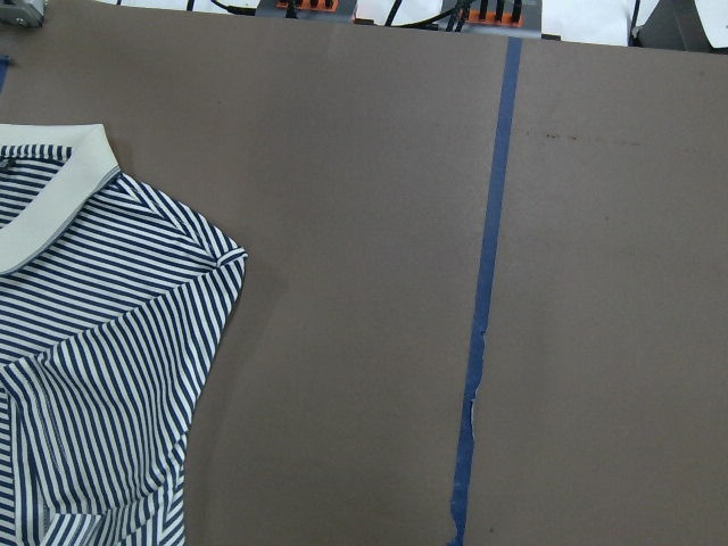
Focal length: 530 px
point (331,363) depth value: 35.1 centimetres
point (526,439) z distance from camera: 33.1 centimetres
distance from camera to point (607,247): 35.5 centimetres
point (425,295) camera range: 35.7 centimetres
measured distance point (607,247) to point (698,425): 12.4 centimetres
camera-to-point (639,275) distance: 34.9 centimetres
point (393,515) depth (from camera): 32.6 centimetres
